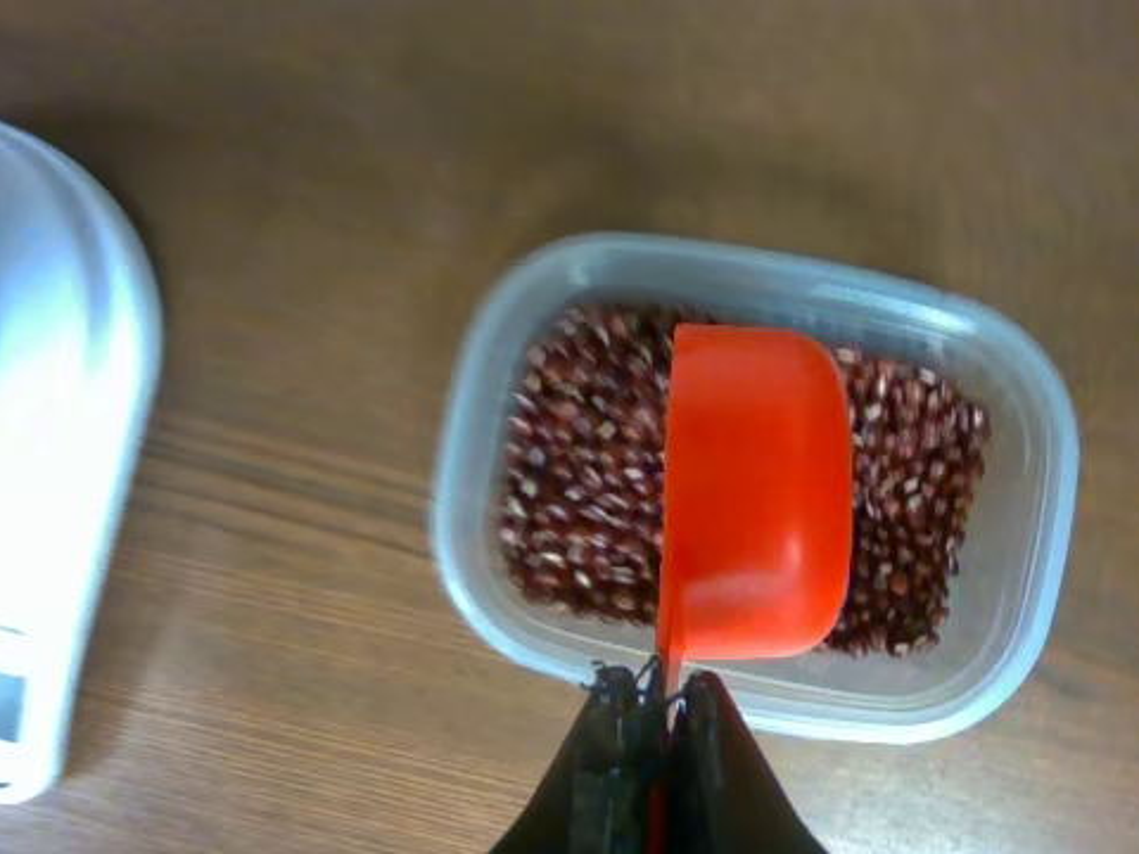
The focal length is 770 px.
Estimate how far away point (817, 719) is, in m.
0.194
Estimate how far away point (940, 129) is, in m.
0.277
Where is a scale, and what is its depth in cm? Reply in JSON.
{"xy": [39, 292], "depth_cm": 24.0}
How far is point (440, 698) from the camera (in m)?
0.269
